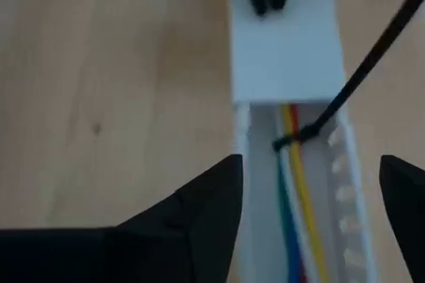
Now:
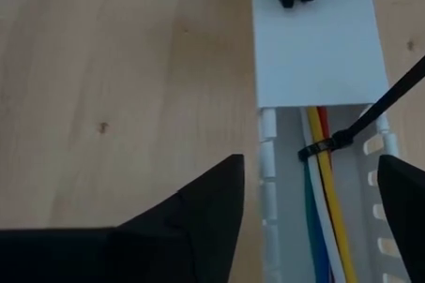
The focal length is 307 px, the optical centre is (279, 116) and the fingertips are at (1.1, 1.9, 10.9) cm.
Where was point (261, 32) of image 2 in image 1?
[238, 36]
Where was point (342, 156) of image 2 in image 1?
[311, 147]
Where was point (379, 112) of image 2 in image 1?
[337, 106]
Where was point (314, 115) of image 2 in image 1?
[286, 111]
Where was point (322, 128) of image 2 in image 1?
[293, 123]
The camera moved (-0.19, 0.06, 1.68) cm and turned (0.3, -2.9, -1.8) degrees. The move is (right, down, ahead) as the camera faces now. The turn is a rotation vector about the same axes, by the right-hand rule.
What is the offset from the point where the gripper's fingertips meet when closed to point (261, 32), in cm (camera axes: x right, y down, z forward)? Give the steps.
Same point in image 1: (238, 36)
Lens distortion: small, but the parallax is too slight for a reliable depth
Depth by eye ≈ 11.8 cm
Right of the camera = (x − centre x) × depth / focal length = (261 − 279) × 11.8 / 307 = -0.7 cm
Down from the camera = (y − centre y) × depth / focal length = (32 − 116) × 11.8 / 307 = -3.2 cm
From the fingertips = (right, down, depth) − fingertips = (-0.7, -3.2, 11.8) − (1.1, 1.9, 10.9) = (-1.8, -5.1, 0.9) cm
Between the fingers? no
